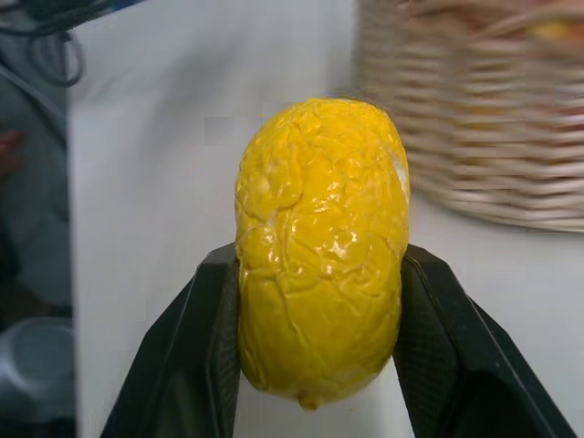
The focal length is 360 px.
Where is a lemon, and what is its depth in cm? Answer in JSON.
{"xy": [319, 250], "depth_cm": 6.5}
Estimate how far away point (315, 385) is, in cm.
6.6
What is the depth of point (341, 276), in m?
0.065
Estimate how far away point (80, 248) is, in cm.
22.9
